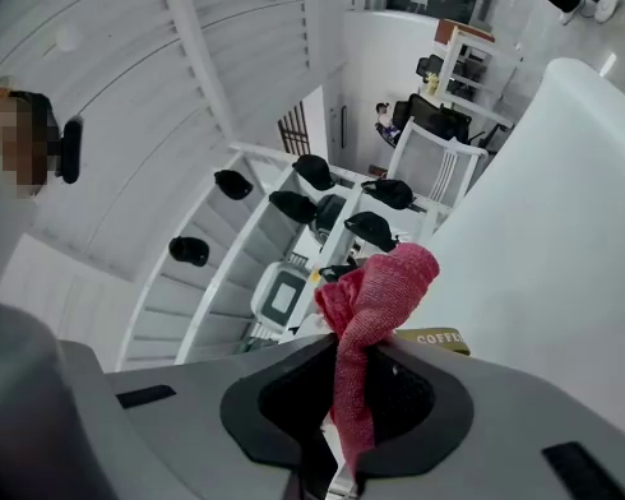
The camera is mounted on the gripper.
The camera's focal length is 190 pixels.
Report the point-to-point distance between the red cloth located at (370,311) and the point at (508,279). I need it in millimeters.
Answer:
The distance is about 197 millimeters.
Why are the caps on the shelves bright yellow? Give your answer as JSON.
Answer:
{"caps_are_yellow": false, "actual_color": "black"}
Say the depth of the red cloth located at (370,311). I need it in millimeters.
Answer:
The red cloth located at (370,311) sits about 90 millimeters away.
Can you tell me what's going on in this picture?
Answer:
A gripper holds a crumpled piece of reddish fabric above a white surface, with black caps on white shelving and a chair in the room beyond.
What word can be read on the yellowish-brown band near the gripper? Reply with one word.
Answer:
Coffee
